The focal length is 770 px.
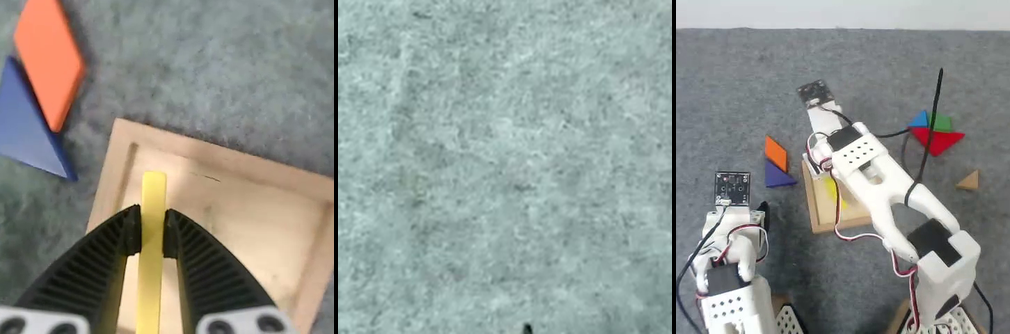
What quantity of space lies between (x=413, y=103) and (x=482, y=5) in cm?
3.1

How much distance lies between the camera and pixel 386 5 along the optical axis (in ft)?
0.69

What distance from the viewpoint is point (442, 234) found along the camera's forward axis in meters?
0.18

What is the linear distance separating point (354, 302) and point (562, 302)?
0.160 feet

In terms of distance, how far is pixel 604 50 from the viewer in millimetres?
188

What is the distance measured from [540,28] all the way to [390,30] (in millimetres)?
40

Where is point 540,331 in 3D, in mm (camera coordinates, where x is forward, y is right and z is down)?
(165, 7, 36)

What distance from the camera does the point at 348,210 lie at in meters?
0.19

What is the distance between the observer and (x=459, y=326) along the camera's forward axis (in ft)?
0.56

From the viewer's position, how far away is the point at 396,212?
0.19 metres

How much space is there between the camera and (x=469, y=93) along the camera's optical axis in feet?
0.64

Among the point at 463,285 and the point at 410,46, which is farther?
the point at 410,46

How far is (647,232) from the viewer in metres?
0.17

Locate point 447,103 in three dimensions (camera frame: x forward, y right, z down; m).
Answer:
(0.194, -0.014, -0.016)

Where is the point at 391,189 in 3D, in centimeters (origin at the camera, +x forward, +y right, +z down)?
(18.9, -2.7, 0.6)

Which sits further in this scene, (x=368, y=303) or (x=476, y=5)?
(x=476, y=5)

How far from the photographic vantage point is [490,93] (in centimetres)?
19.2

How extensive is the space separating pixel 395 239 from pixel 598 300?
2.00 inches

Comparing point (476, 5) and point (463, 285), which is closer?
point (463, 285)

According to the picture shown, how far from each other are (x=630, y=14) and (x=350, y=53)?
72 millimetres

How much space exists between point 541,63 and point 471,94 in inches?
0.74
